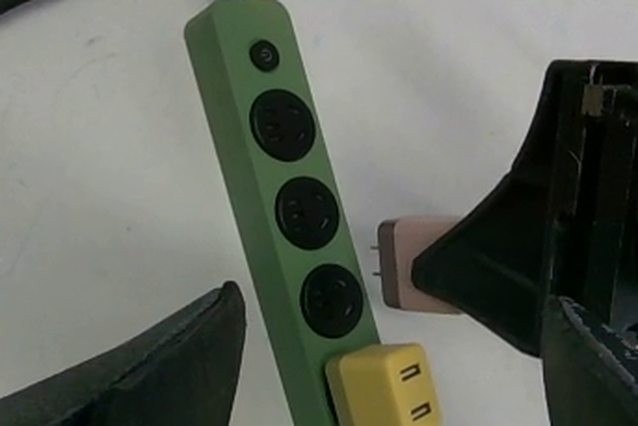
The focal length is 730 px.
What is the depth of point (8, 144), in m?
0.301
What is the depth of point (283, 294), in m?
0.347
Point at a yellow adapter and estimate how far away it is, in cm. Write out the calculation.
Position in the image: (387, 395)
Endpoints: (333, 408), (434, 383)
Span in the image = √((434 - 333)² + (408 - 383)²) = 104 px
True span ≈ 4.9 cm
Depth = focal length · true span / span in the image = 730 · 4.9 / 104 = 34.4 cm
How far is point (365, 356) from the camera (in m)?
0.324
